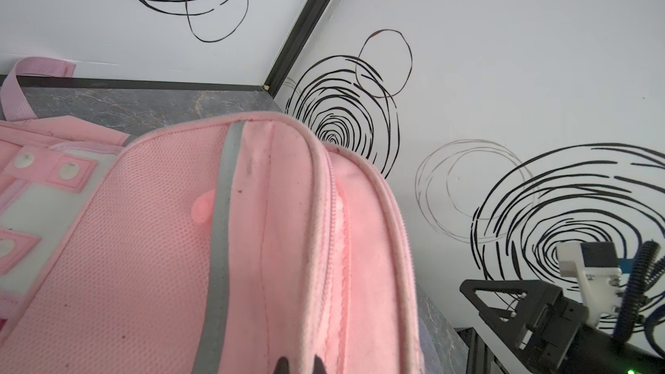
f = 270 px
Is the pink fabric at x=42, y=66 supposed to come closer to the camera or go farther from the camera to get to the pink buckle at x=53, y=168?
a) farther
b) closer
b
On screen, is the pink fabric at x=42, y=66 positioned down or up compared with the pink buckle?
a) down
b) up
b
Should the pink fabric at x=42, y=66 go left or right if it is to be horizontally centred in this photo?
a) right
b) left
a
